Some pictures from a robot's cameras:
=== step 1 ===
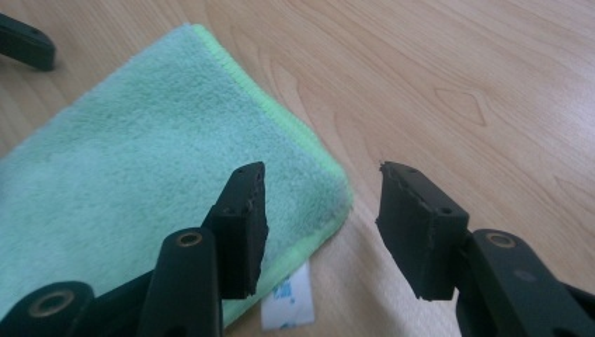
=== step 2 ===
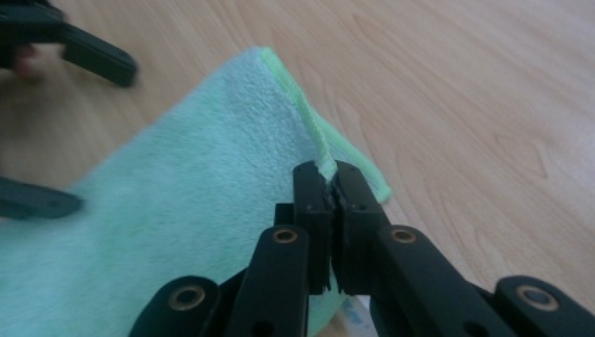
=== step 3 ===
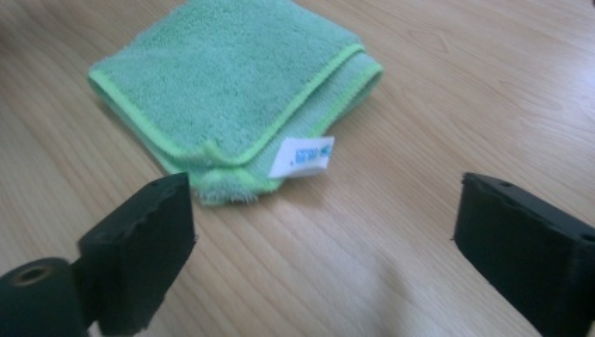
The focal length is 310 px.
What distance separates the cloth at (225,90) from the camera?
About 16.9 cm.
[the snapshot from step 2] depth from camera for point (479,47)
About 19.6 cm.
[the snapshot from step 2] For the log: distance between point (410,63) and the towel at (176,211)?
About 16.4 cm.
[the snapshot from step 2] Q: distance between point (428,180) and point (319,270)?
About 10.2 cm.
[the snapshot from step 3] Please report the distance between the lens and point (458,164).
About 16.2 cm.
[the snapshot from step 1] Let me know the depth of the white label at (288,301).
About 12.2 cm.
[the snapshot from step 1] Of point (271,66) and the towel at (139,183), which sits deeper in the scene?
Point (271,66).
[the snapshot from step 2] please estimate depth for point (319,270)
About 7.9 cm.
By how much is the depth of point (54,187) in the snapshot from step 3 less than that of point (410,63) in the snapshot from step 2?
3.2 cm.
